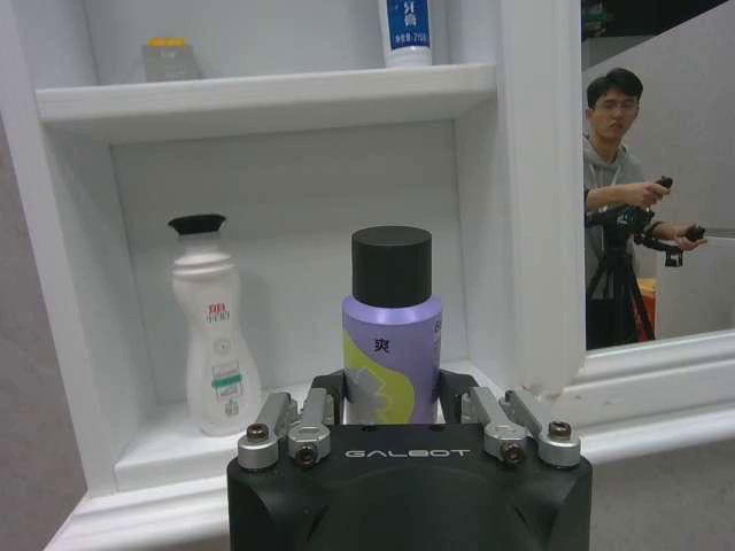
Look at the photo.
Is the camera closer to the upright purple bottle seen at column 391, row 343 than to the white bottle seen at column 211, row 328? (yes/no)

yes

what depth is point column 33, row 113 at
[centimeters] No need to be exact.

Roughly 24 cm from the viewpoint.

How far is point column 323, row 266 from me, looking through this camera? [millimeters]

Point column 323, row 266 sits about 377 mm away.

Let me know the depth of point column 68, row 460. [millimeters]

Point column 68, row 460 sits about 367 mm away.

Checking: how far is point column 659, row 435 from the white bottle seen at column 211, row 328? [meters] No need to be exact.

Just about 0.31 m.

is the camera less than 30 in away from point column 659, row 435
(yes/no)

yes

